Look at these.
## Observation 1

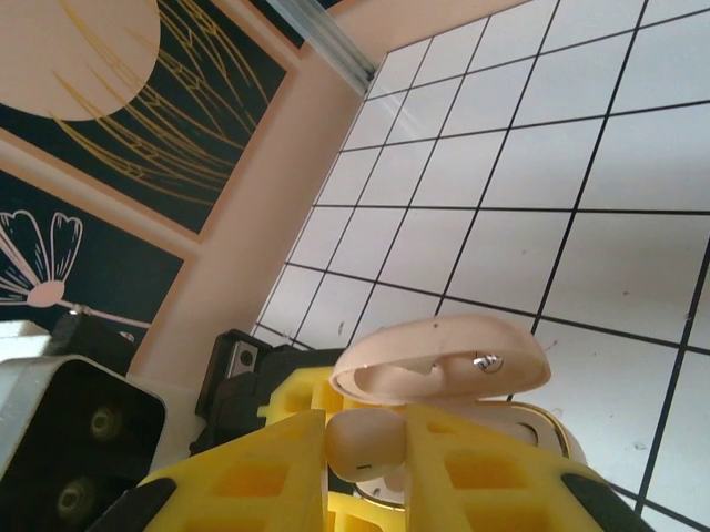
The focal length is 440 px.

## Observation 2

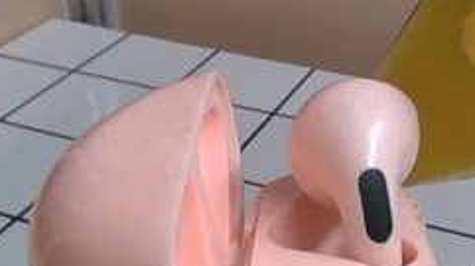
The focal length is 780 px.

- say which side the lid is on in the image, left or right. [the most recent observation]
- left
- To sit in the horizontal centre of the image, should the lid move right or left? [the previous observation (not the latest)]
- left
